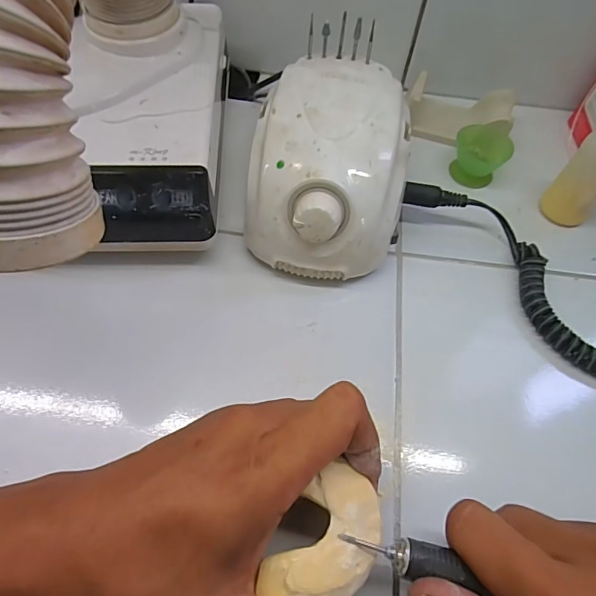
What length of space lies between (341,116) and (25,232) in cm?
18.9

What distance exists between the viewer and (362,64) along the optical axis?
11.72 inches

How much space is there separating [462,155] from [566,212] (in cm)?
8.9

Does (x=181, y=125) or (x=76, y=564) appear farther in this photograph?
(x=181, y=125)

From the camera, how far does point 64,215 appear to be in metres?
0.167

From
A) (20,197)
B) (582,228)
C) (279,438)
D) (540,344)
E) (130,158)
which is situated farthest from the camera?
(582,228)

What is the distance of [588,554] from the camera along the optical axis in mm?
164

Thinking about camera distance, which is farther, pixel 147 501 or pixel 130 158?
pixel 130 158

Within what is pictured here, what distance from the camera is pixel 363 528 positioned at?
0.193m

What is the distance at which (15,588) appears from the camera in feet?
0.537

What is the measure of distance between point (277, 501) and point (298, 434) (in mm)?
26

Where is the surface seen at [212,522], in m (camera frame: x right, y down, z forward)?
(-0.033, 0.087, 0.168)

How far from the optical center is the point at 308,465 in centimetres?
17.5

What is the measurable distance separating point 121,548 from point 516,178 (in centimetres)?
36.6

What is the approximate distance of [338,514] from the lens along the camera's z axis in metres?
0.192

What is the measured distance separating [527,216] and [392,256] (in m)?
0.117

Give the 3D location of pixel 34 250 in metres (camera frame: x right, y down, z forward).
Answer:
(-0.099, -0.018, 0.163)

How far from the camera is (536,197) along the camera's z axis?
13.56 inches

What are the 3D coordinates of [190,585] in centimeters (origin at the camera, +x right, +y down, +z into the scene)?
(-4.1, 11.0, 16.6)

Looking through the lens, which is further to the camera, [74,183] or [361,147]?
[361,147]

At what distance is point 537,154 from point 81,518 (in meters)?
0.406

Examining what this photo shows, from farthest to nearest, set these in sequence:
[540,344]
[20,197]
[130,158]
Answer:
[540,344] > [130,158] > [20,197]

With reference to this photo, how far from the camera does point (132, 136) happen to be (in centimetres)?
26.9
